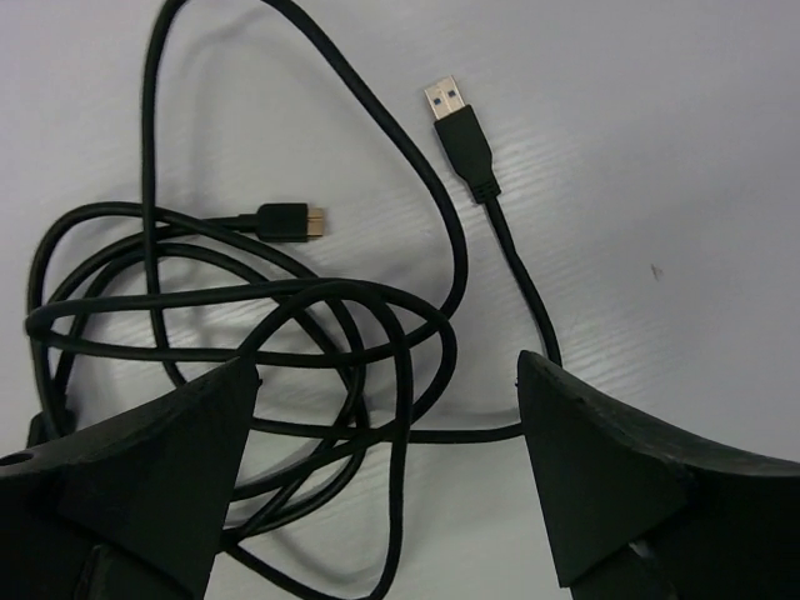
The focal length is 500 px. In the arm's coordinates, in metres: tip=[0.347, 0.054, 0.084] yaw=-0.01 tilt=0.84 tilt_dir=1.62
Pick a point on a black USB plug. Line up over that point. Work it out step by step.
Black USB plug: pixel (465, 144)
Where the gripper would land: (388, 361)
Error right in the picture ≈ 0.027 m
Error up in the picture ≈ 0.078 m
Picture right, in the arm's axes = (cos(yaw), sin(yaw)) = (cos(-0.01), sin(-0.01)) = (1.000, -0.010)
Picture up, in the arm's axes = (-sin(yaw), cos(yaw)) = (0.010, 1.000)
Move = error right × picture right + error up × picture up = 0.027 × (1.000, -0.010) + 0.078 × (0.010, 1.000) = (0.028, 0.078) m
Goal = tip + move = (0.347, 0.054) + (0.028, 0.078) = (0.375, 0.132) m
Distance to move = √(0.028² + 0.078²) = 0.083 m
Already lined up (within 0.02 m)? 0.083 ≥ 0.02, so no
